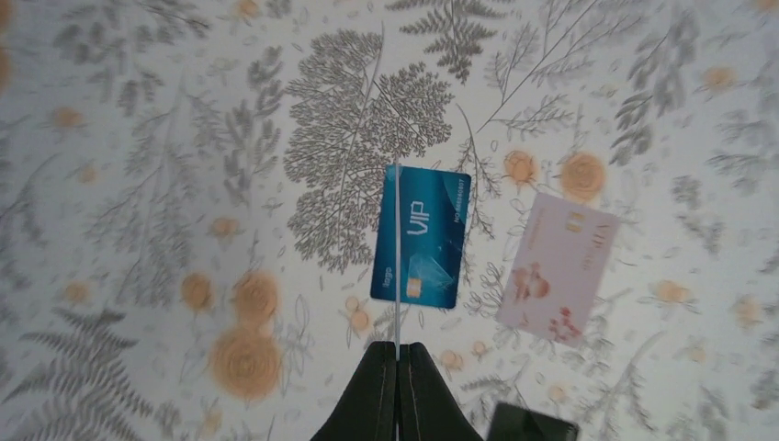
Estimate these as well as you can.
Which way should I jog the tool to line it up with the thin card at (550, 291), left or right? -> Right.
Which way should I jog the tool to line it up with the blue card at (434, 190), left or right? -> Right.
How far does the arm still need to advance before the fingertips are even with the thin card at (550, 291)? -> 5.3 in.
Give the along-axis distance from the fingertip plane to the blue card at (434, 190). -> 6.4 in.
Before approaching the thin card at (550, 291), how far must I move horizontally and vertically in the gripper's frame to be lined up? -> 3.8 in right / 2.9 in down.
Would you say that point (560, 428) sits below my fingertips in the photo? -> Yes.
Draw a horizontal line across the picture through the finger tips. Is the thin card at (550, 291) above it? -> Yes.
